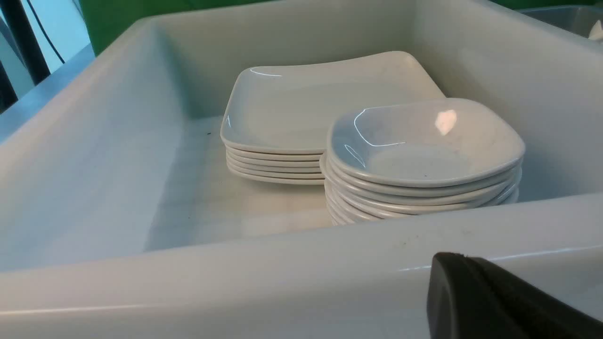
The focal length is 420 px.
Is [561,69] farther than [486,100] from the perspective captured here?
No

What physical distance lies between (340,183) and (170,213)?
209 millimetres

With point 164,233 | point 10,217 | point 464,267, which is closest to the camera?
point 464,267

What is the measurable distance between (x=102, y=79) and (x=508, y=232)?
336 millimetres

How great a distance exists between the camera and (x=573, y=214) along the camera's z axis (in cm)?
15.8

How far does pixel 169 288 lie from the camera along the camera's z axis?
0.489 ft

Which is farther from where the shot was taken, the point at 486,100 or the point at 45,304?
the point at 486,100

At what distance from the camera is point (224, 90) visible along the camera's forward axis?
0.59 meters

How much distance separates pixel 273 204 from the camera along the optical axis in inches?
16.28

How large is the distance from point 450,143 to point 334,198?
93mm

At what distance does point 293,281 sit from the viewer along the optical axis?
148mm

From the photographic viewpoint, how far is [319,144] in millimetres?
408

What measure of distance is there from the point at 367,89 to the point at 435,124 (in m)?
0.19

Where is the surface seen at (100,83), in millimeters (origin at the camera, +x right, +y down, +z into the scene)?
(-169, -76, 356)

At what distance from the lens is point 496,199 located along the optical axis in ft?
0.85

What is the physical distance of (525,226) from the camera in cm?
15.7

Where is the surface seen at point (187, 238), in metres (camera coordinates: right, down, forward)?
(-0.104, 0.057, 0.382)

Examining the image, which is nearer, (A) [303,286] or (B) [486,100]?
(A) [303,286]

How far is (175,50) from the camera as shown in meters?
0.56

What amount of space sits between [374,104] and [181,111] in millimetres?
264

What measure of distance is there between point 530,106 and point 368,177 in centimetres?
18.1

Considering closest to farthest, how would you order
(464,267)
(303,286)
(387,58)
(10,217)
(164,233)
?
(464,267), (303,286), (10,217), (164,233), (387,58)

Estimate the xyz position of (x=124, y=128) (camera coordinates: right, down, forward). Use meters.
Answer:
(-0.161, -0.041, 0.384)
